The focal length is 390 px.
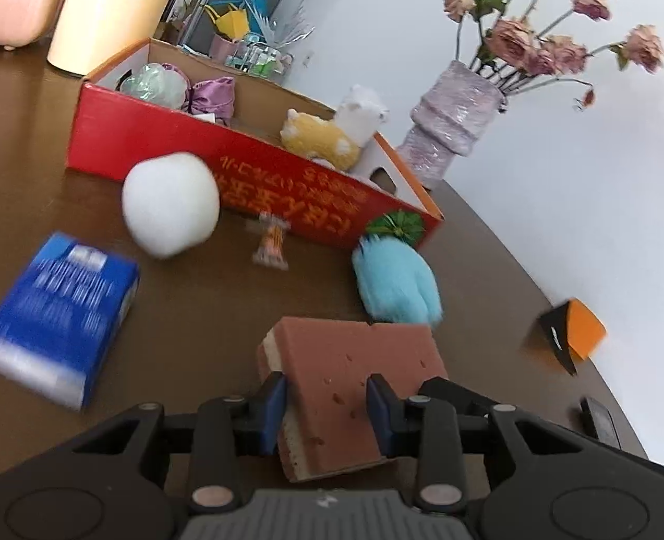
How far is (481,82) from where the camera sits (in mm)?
592

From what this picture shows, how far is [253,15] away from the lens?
6.936 ft

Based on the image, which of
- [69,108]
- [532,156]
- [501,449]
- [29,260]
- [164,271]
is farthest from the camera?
[532,156]

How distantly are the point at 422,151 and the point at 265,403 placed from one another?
2.184 feet

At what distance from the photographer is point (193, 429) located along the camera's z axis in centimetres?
8.8

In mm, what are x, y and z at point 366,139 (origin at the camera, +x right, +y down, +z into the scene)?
(44, -164, 474)

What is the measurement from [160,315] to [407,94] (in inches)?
45.23

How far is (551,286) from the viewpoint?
0.664 metres

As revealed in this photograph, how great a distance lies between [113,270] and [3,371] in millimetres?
75

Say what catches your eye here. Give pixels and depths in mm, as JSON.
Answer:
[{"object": "brown sponge", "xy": [352, 381], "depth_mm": 158}]

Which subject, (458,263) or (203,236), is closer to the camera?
(203,236)

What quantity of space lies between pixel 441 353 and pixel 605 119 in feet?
2.102

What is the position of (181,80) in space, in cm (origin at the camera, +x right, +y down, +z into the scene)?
(-14.5, -18.4, 32.6)

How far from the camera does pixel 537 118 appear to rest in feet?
2.389

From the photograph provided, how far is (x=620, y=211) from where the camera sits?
55.9cm

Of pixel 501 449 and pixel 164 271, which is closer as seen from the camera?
pixel 501 449

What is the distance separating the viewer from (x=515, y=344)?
16.67 inches

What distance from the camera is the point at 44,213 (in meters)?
0.200
